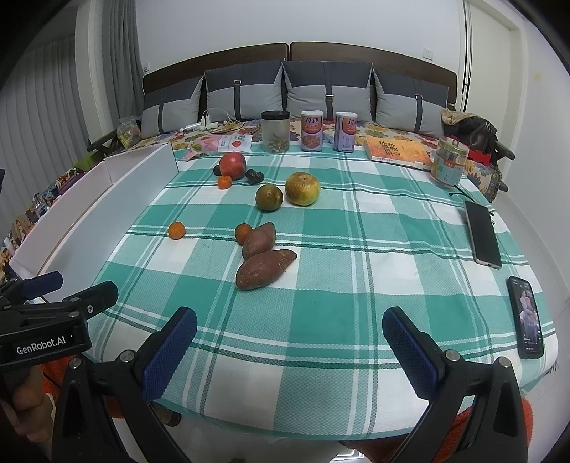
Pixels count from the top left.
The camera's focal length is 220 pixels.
I'm wondering how far the surface at (x=145, y=273) is from the surface at (x=162, y=92). [cm] A rough figure will do.
=> Roughly 168 cm.
Give me the depth of the surface at (x=180, y=140). [cm] A rough figure will do.
=> Roughly 108 cm.
For this image, determine the depth of the surface at (x=155, y=174). [cm] A rough figure will do.
=> Roughly 45 cm.
